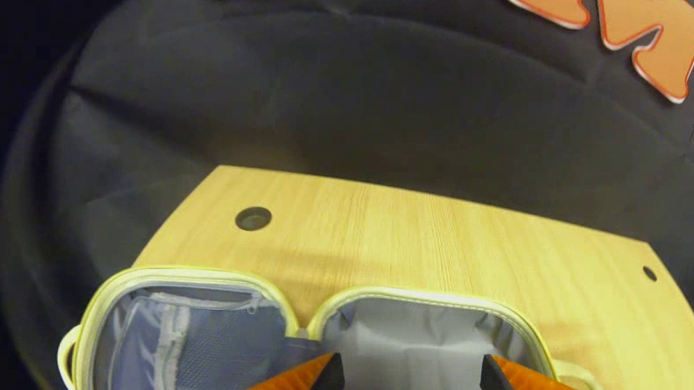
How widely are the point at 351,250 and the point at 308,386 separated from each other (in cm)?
30.6

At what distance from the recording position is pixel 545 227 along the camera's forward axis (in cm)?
50.7

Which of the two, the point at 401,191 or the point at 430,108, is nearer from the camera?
the point at 430,108

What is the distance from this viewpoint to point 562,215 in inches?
19.17

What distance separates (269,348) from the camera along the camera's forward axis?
20.7cm

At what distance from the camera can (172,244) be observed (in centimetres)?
36.7

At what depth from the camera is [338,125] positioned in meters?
0.443

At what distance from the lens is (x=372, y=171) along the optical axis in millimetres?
517

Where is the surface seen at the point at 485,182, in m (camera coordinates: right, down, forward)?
(0.247, -0.033, 0.466)

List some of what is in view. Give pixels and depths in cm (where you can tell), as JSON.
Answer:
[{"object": "wooden table", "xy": [468, 244], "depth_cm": 43.4}, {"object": "zipped mesh pocket", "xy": [187, 341]}, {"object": "small suitcase", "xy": [521, 332], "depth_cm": 21.0}]

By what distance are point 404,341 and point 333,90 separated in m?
0.386

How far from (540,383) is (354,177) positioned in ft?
1.593

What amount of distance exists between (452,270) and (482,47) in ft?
1.211

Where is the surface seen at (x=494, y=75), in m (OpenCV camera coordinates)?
(0.188, -0.202, 0.323)

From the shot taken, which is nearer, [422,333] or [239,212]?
[422,333]

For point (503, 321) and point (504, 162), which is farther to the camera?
point (504, 162)

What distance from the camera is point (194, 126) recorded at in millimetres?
477

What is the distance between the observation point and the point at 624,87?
0.790 feet
